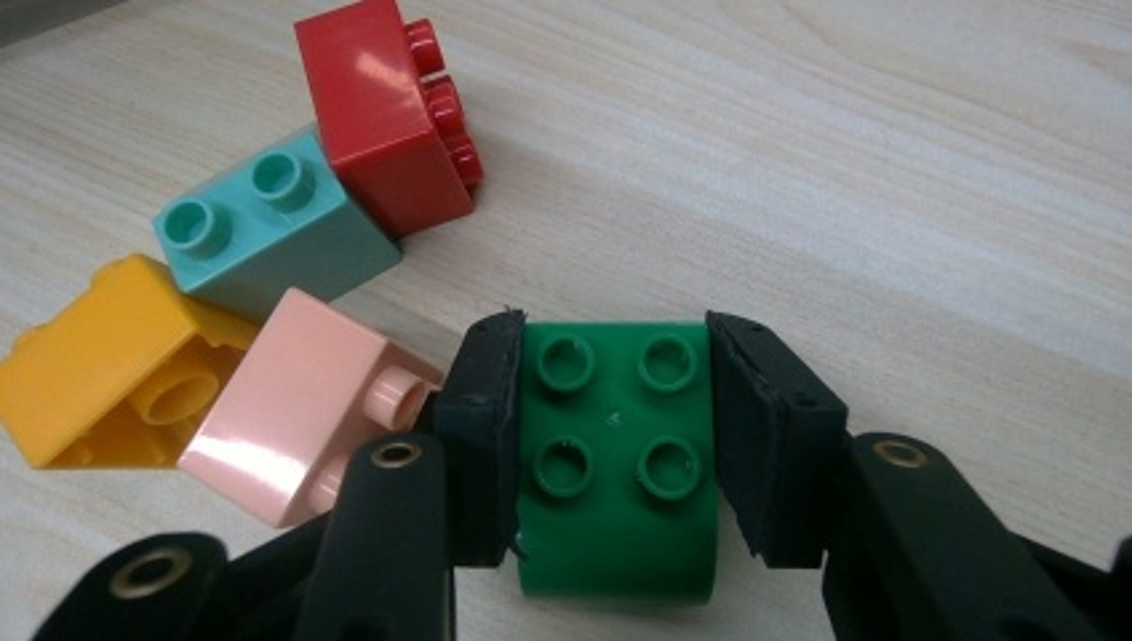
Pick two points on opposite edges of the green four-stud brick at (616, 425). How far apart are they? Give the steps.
Physical span: about 4.0 cm
Edges: (616, 324), (616, 596)
Apparent span = 596 - 324 = 272 px
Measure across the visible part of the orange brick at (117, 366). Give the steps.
Physical span: about 3.4 cm
Edges: (52, 469), (171, 282)
Apparent span = sqrt((171 - 52)^2 + (469 - 282)^2) = 222 px
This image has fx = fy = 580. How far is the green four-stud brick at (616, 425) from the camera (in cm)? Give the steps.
Distance from the camera = focal length * physical span / apparent span = 580 * 4.0 / 272 = 8.5 cm
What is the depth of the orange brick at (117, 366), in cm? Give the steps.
Distance from the camera = focal length * physical span / apparent span = 580 * 3.4 / 222 = 8.9 cm
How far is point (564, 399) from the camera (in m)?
0.09
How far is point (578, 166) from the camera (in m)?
0.13
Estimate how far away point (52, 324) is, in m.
0.09
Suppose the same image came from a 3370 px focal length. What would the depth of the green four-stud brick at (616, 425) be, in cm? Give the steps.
Distance from the camera = focal length * physical span / apparent span = 3370 * 4.0 / 272 = 49.6 cm
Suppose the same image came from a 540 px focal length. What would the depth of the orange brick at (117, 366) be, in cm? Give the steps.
Distance from the camera = focal length * physical span / apparent span = 540 * 3.4 / 222 = 8.3 cm
